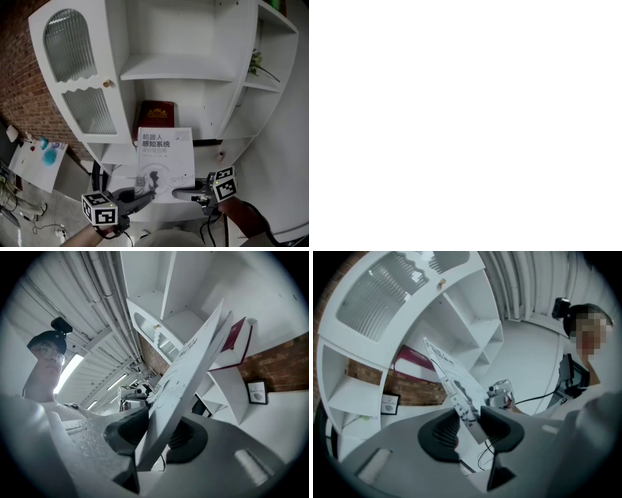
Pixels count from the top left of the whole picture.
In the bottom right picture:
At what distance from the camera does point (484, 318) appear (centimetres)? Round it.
58
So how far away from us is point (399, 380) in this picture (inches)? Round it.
18
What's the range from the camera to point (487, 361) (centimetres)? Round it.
69
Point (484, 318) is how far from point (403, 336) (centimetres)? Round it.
66
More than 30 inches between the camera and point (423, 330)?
no
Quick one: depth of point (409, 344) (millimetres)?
363
